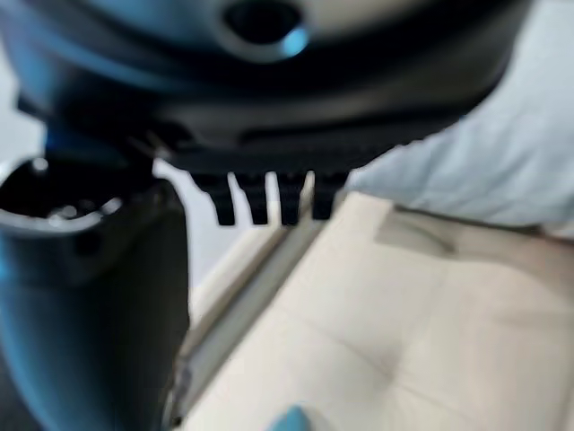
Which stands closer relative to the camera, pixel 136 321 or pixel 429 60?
pixel 429 60

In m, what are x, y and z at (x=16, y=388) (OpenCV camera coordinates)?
(-0.110, 0.067, 0.108)

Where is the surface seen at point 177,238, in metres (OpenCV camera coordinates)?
(-0.028, 0.004, 0.070)

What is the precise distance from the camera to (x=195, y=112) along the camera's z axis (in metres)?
0.048

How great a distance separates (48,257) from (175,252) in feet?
0.083

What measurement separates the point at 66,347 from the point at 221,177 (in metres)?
0.067

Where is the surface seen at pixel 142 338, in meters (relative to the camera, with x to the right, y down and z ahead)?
(-0.036, 0.028, 0.067)

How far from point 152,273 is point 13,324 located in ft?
0.094

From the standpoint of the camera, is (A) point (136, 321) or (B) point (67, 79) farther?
(A) point (136, 321)

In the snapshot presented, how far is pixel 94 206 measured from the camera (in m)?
0.056

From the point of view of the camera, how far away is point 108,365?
61 mm

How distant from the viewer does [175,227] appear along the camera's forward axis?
6.9 centimetres

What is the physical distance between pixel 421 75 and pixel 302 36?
0.022 metres

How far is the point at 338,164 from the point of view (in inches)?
3.01

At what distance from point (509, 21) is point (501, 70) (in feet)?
0.038

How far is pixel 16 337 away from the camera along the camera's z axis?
0.058 m

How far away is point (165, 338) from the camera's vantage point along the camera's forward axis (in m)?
0.073

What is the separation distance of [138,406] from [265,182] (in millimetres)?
83

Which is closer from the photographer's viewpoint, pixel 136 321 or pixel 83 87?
pixel 83 87

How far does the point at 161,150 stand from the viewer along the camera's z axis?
0.191 feet

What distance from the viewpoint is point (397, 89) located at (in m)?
0.048
